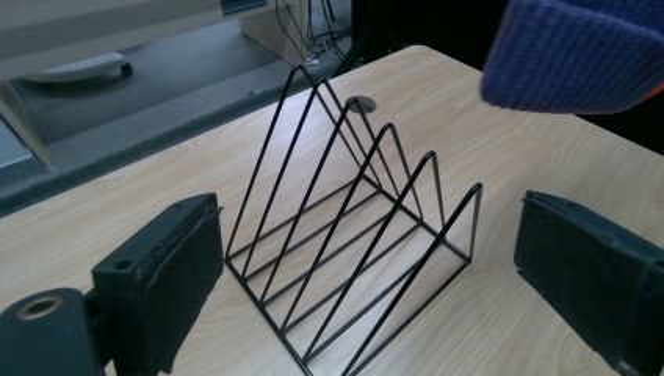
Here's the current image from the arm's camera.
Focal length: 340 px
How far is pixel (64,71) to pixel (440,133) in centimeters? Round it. 165 cm.
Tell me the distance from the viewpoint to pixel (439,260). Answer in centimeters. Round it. 35 cm.
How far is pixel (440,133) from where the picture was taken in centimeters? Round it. 49 cm.
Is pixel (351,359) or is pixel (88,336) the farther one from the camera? Pixel (351,359).
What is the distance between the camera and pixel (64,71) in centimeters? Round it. 143 cm.
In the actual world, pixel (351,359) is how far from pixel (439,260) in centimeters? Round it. 14 cm.
